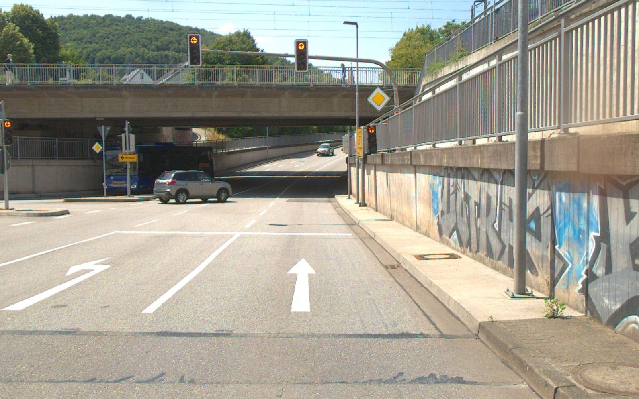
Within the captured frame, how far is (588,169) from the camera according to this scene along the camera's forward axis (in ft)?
20.4

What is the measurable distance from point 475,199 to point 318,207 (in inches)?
807

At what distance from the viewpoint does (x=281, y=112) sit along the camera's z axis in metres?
43.2

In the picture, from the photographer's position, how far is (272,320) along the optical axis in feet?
23.2

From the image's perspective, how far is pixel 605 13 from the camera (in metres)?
6.08

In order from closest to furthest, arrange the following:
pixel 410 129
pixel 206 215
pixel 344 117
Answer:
1. pixel 410 129
2. pixel 206 215
3. pixel 344 117

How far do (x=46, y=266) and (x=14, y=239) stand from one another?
5.15m

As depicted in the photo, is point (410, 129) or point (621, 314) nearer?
point (621, 314)

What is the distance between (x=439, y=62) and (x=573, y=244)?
25.0 meters

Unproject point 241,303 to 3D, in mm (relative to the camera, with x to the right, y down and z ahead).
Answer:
(-949, 1204, 7906)

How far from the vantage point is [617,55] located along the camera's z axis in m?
5.93

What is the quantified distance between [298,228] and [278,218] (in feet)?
14.9

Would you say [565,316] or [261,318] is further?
[261,318]

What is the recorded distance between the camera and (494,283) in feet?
27.5

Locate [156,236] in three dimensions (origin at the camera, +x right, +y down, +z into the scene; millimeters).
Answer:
(-4087, 882, 16358)

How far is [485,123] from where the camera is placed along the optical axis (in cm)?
1029

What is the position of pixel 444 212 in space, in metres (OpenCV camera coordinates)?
(2.56, 0.26, 13.33)

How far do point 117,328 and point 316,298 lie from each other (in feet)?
8.58

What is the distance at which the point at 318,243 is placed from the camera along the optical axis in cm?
1509

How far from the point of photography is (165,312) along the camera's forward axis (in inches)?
283

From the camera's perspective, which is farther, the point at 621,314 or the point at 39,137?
the point at 39,137

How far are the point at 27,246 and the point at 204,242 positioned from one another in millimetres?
3693

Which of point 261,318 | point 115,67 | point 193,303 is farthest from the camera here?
point 115,67
